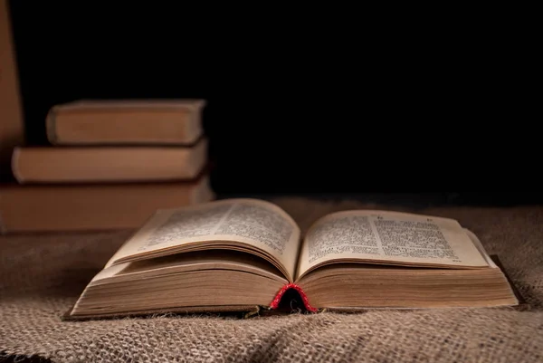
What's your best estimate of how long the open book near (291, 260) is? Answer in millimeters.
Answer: Approximately 255 millimetres
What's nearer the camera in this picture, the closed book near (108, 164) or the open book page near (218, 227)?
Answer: The open book page
